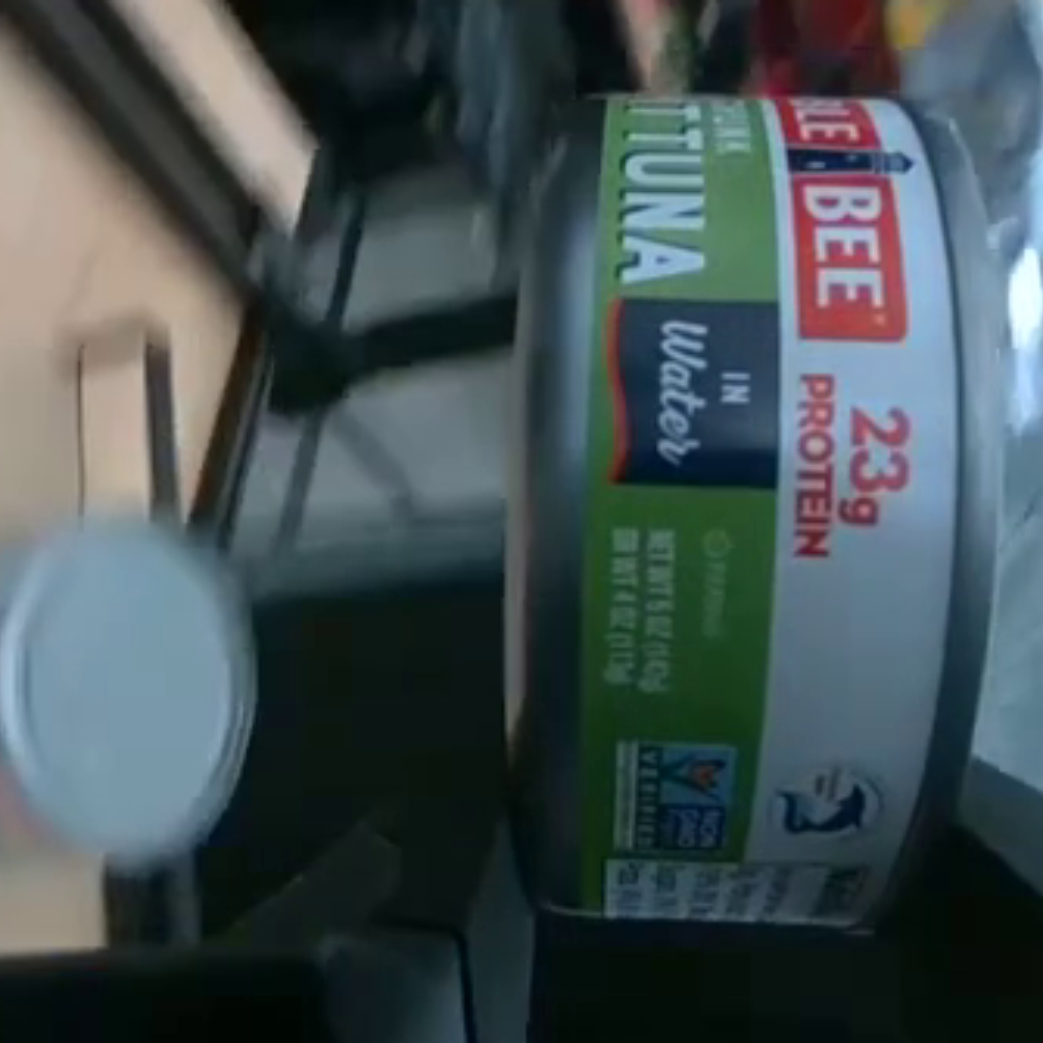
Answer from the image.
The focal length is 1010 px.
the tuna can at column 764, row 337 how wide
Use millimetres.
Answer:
35 mm
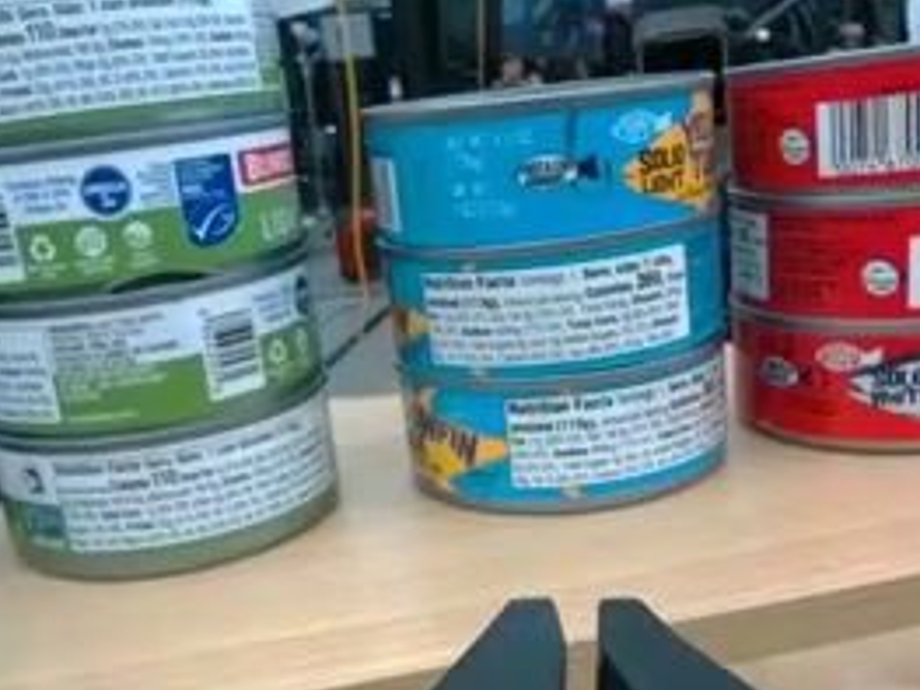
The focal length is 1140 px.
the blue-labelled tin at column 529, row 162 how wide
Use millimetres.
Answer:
32 mm
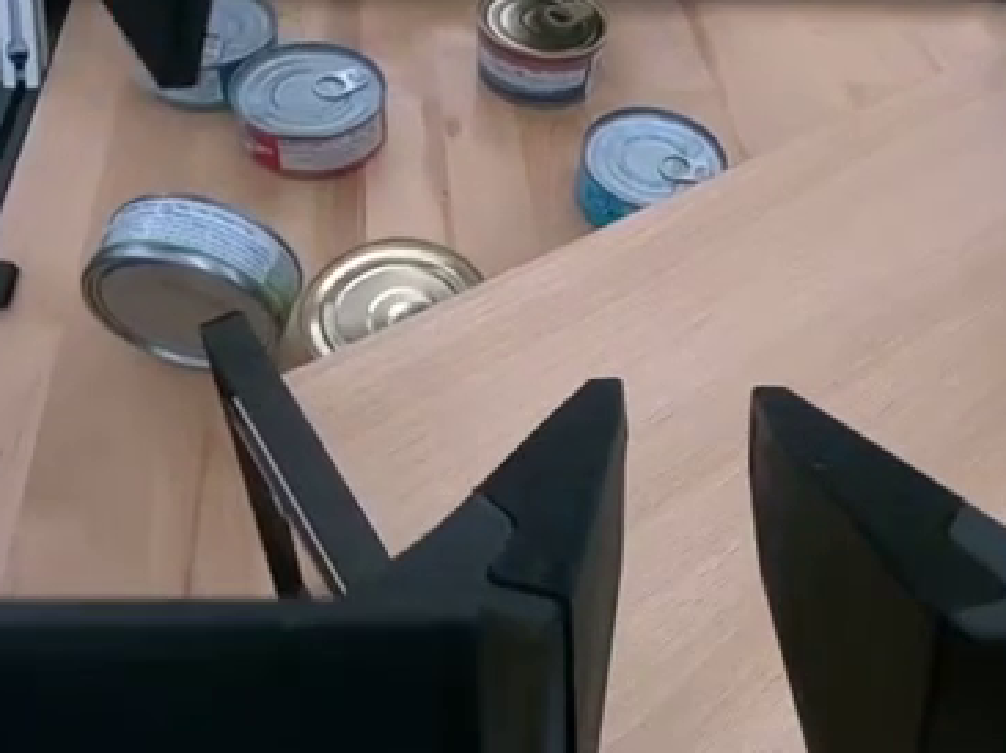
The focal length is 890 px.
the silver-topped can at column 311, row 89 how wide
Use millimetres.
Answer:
79 mm
